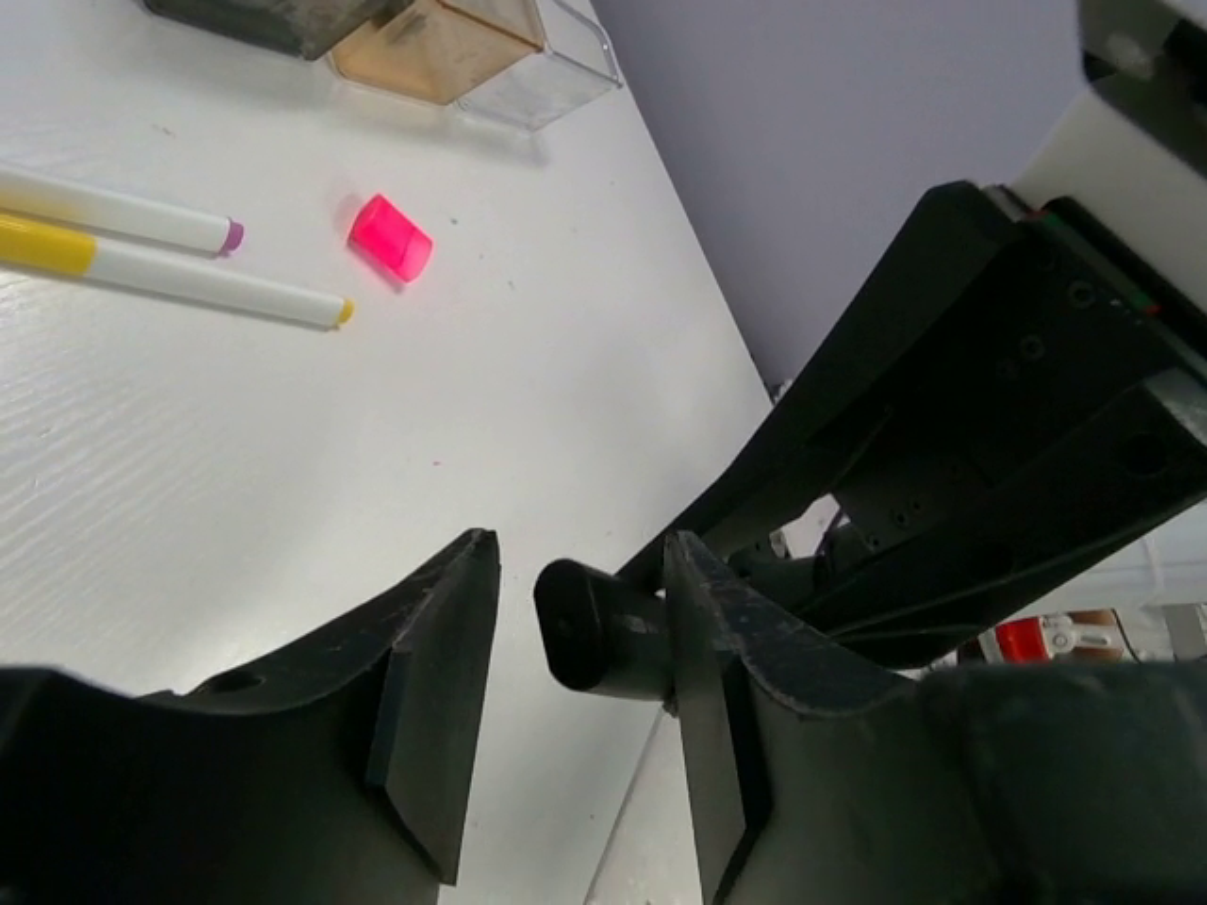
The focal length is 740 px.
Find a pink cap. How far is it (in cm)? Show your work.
Pixel: (383, 234)
Opposite edges: (360, 214), (422, 268)
Apparent span = √((422 - 360)² + (268 - 214)²) = 82 px
True span ≈ 3.3 cm
Depth = focal length × true span / apparent span = 740 × 3.3 / 82 = 29.8 cm
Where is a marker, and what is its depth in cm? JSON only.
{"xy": [31, 244], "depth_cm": 20.2}
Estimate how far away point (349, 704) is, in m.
0.068
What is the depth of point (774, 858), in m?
0.065
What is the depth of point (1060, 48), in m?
0.533
